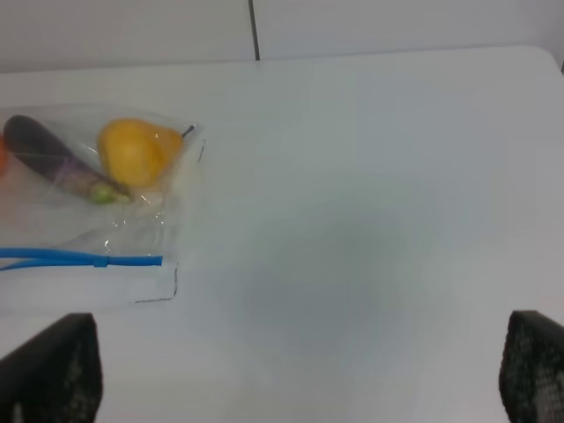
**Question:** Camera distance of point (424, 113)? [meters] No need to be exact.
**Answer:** 0.59

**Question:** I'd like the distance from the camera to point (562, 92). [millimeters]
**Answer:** 582

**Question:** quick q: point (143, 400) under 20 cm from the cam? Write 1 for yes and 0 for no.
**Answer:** 0

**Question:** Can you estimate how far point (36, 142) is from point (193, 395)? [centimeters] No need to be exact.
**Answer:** 34

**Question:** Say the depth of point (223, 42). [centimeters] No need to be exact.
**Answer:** 68

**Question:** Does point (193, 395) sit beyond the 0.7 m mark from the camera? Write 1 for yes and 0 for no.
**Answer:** 0

